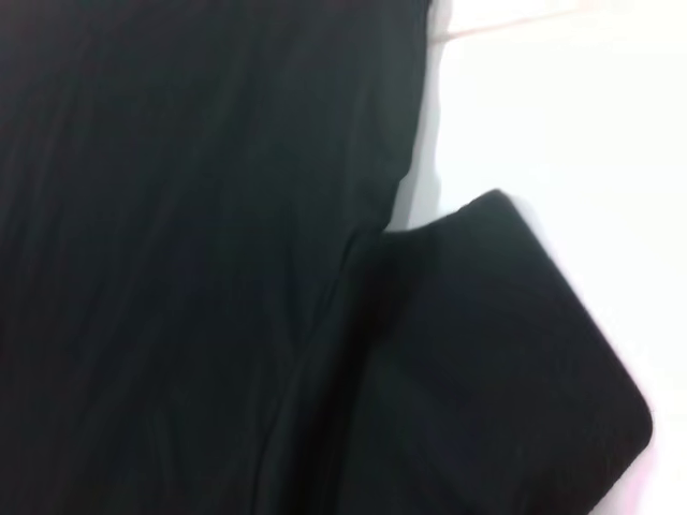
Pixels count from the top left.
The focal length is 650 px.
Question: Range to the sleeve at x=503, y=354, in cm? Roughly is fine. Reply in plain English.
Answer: The distance from the camera to the sleeve at x=503, y=354 is 23 cm.

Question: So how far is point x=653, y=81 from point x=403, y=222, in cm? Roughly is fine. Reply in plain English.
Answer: The distance separating point x=653, y=81 and point x=403, y=222 is roughly 12 cm.

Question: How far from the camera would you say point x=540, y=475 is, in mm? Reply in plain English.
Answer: The camera sees point x=540, y=475 at a depth of 208 mm.

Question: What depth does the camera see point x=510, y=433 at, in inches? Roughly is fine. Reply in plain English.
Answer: The range from the camera to point x=510, y=433 is 9 in.

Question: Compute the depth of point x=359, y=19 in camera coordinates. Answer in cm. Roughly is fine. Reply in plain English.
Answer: The z-distance from the camera to point x=359, y=19 is 37 cm.

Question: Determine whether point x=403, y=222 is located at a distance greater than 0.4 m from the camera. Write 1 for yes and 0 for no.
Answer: 0

